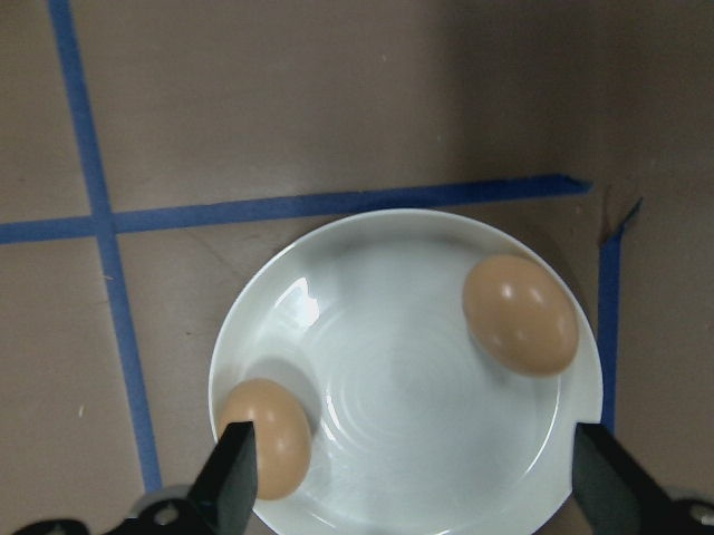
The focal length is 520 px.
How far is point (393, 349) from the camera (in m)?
0.249
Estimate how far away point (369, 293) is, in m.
0.242
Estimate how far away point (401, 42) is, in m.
0.224
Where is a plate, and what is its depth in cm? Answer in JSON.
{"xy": [413, 389], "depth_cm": 25.4}
